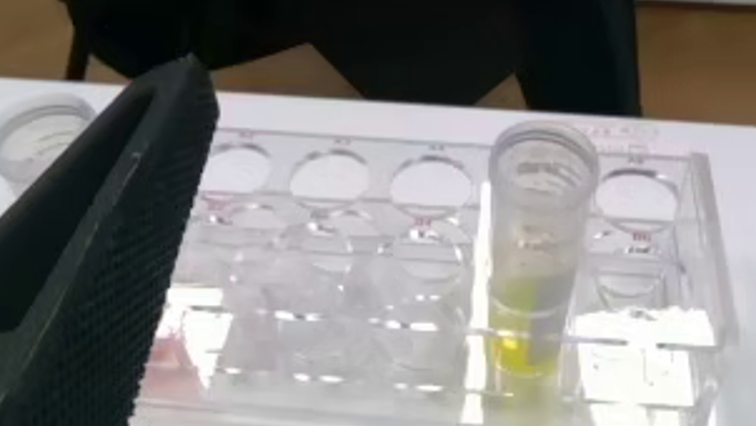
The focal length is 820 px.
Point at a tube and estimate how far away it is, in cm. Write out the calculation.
Pixel: (534, 266)
Endpoints: (493, 259), (583, 261)
Size in pixels = √((583 - 493)² + (261 - 259)²) = 90 px
Actual size ≈ 2.7 cm
Distance = focal length × actual size / size in pixels = 820 × 2.7 / 90 = 24.6 cm
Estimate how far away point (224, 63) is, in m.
0.896
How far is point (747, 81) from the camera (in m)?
1.534
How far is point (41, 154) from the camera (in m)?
0.241
